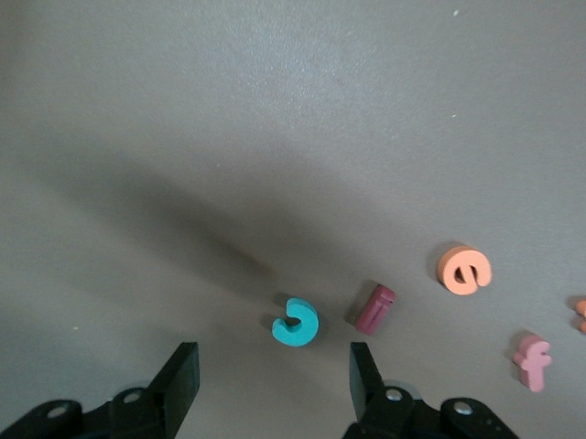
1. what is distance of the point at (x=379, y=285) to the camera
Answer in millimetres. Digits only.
189
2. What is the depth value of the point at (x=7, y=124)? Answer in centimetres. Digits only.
16.1
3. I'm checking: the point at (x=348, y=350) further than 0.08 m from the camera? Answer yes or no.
yes
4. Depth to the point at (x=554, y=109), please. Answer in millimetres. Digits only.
173
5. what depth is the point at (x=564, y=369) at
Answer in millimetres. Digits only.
210
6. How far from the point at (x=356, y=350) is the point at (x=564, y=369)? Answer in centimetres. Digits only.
15.4
